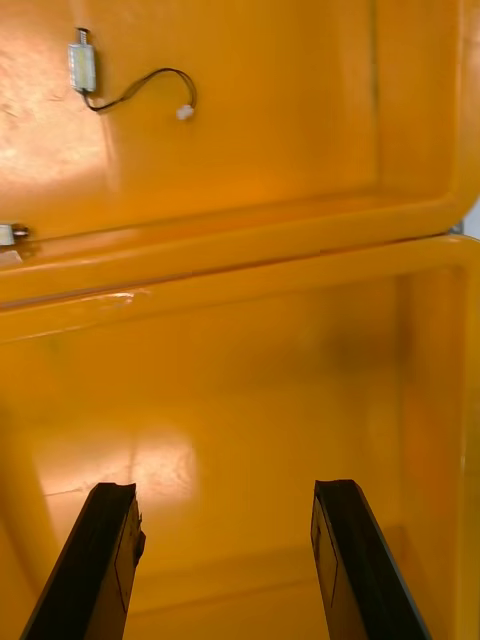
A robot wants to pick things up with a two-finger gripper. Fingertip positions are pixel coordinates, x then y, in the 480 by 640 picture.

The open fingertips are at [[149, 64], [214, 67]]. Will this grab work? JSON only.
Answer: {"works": false, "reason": "misses"}

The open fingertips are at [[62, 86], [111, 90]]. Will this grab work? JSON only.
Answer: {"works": true}

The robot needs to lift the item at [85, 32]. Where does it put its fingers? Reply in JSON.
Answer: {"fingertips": [[52, 63], [118, 64]]}

